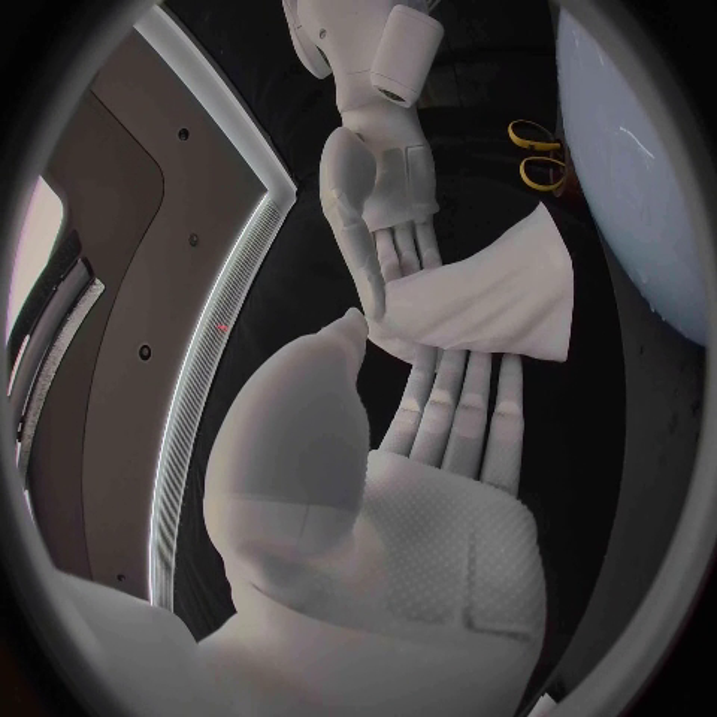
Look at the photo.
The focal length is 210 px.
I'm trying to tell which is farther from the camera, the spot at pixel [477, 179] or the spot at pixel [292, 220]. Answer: The spot at pixel [292, 220].
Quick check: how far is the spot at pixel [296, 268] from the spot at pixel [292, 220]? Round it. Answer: 18in.
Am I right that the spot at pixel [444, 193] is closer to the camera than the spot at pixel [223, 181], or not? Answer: Yes.
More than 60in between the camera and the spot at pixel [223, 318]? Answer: No.
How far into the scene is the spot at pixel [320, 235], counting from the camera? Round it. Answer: 41in.
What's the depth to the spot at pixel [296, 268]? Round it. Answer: 41in.
